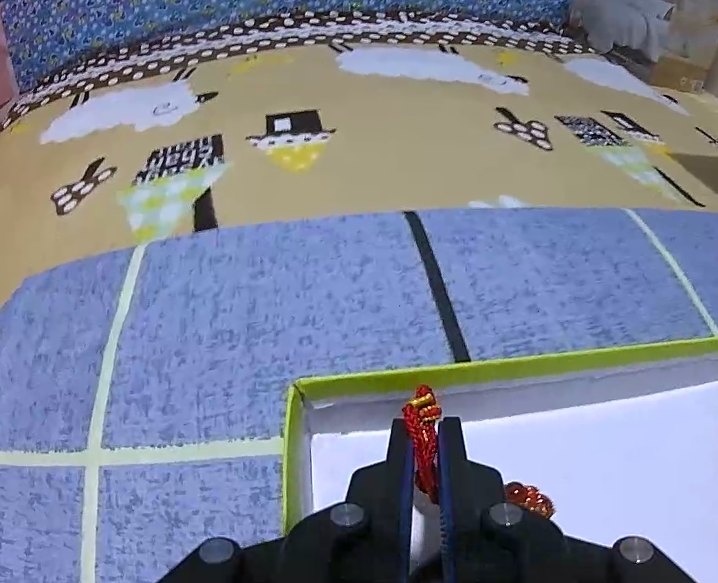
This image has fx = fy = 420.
nearer of the tan patterned bedsheet at (361,138) and the quilt box at (657,1) ... the tan patterned bedsheet
depth of point (130,147) ... 0.470 meters
point (707,78) depth ... 0.858 meters
Euclidean distance point (324,492) to the tan patterned bedsheet at (361,138) ... 0.410 meters
farther from lens, point (463,271) or point (94,487) ... point (463,271)
point (437,358) or point (458,66) farther away ... point (458,66)
the quilt box at (657,1) to point (463,271) straight line ... 1.121 meters
point (324,492) range from camera ... 0.131 meters
